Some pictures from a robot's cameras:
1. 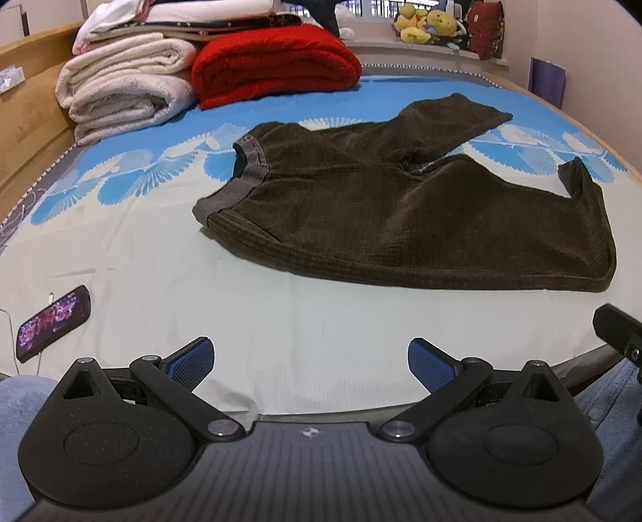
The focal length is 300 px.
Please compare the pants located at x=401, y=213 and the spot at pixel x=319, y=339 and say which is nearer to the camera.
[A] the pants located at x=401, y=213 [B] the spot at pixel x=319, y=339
B

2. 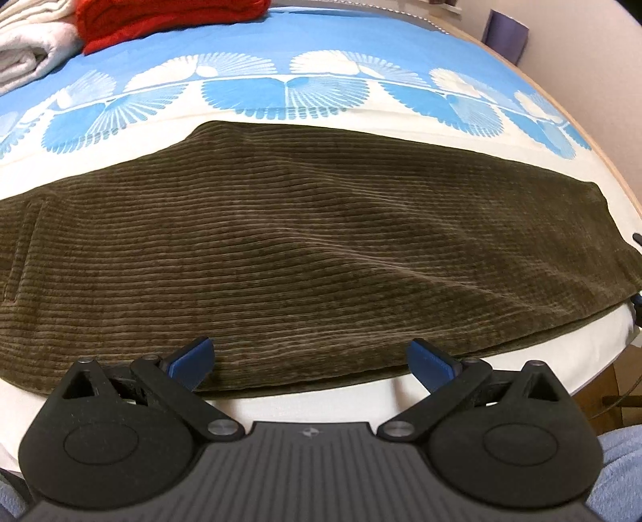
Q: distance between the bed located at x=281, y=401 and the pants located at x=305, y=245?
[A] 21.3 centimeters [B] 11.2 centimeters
B

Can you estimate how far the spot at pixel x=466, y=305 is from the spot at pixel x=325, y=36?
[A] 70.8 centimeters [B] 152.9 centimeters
A

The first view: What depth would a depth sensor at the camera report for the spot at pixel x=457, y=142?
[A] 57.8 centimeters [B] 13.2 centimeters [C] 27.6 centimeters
A

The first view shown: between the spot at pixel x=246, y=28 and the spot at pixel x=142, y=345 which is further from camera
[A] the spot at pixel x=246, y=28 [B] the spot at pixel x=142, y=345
A

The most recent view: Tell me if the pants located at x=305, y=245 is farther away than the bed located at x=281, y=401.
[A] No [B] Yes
B

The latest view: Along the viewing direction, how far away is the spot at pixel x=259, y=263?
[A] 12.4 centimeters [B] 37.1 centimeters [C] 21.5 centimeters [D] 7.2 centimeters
C

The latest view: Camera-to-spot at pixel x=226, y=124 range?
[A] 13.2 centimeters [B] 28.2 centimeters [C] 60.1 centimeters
B

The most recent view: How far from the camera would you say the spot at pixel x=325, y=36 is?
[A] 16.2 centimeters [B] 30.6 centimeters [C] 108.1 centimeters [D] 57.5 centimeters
D

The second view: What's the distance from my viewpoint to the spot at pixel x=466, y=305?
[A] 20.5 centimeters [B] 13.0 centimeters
A

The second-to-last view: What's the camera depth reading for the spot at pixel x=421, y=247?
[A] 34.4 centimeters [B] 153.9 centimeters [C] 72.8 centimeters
A

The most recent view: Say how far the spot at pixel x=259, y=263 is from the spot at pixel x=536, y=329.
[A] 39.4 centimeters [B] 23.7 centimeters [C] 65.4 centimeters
B

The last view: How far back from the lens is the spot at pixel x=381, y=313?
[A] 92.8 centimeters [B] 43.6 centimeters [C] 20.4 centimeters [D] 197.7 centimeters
C

